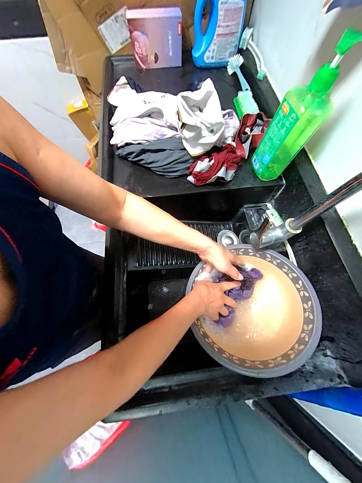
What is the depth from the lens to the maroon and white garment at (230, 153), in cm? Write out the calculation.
Edges: (196, 186), (268, 119)
True size across the line of sight ≈ 28.7 cm
Apparent size = √((268 − 196)² + (186 − 119)²) = 98 px
Focal length ≈ 160 px
Depth = focal length × true size ÷ apparent size = 160 × 28.7 ÷ 98 = 46.9 cm
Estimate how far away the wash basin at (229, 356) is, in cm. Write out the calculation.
Edges: (287, 259), (230, 370)
True size across the line of sight ≈ 34.3 cm
Apparent size = √((287 − 230)² + (370 − 259)²) = 125 px
Depth = focal length × true size ÷ apparent size = 160 × 34.3 ÷ 125 = 43.9 cm
